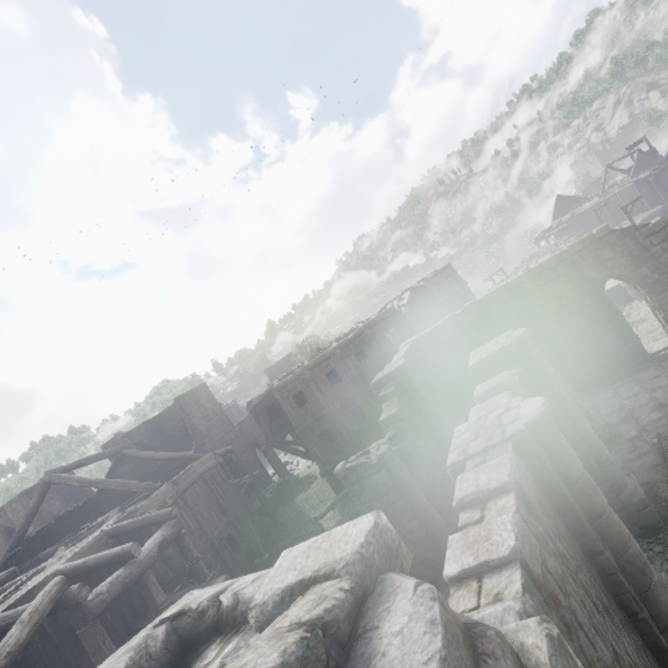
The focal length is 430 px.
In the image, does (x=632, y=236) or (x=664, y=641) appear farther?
(x=632, y=236)

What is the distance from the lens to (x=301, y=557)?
2.09 m

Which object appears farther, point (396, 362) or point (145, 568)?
point (396, 362)

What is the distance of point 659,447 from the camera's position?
1254 cm

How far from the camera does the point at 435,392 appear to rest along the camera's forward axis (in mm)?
19851

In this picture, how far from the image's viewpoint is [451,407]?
2052cm

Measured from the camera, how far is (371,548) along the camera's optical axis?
72.1 inches

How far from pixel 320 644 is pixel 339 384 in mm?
24724

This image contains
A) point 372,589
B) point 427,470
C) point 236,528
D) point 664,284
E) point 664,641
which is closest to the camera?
point 372,589

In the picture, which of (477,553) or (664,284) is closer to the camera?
(477,553)

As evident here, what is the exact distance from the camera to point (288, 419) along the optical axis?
28.4 metres

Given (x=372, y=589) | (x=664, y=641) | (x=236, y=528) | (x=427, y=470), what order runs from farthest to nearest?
(x=236, y=528) > (x=427, y=470) > (x=664, y=641) > (x=372, y=589)

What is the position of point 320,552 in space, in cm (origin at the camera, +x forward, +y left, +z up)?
(202, 5, -100)

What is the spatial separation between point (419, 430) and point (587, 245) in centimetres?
1079

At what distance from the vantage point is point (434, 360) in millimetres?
21296

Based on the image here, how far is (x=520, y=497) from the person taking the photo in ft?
15.5

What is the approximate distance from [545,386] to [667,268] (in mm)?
11623

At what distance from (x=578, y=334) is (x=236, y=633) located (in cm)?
2009

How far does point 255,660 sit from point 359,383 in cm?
2484

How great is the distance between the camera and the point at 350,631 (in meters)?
1.54

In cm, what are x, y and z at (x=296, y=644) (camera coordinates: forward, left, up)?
(136, 11, -95)

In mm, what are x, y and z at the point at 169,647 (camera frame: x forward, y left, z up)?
(2159, 765, -1480)

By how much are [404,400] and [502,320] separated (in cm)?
662
